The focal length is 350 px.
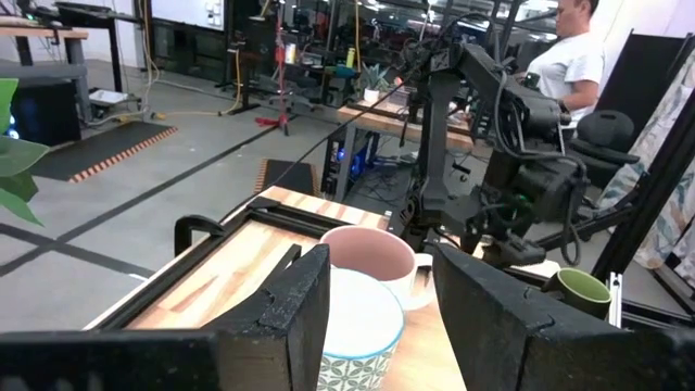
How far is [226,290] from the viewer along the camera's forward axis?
633 millimetres

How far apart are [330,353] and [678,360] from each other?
7.60 inches

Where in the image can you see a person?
(565,54)

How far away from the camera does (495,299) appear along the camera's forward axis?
0.228ft

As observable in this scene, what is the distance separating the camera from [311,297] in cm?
7.5

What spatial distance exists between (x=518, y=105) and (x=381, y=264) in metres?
0.308

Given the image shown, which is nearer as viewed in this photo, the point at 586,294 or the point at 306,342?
the point at 306,342

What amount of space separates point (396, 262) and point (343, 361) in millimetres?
162

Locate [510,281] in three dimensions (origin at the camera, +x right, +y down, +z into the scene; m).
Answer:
(0.035, 0.018, 0.077)

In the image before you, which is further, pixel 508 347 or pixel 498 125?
pixel 498 125

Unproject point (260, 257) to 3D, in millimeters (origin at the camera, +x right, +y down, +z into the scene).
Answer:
(-191, 126, 740)

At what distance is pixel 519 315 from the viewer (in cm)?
6.3

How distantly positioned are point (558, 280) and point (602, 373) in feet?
2.451

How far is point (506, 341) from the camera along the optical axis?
6.6 centimetres

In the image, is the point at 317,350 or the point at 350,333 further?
the point at 350,333

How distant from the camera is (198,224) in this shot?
737mm

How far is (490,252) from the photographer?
0.532 metres

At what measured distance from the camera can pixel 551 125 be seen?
48.5cm
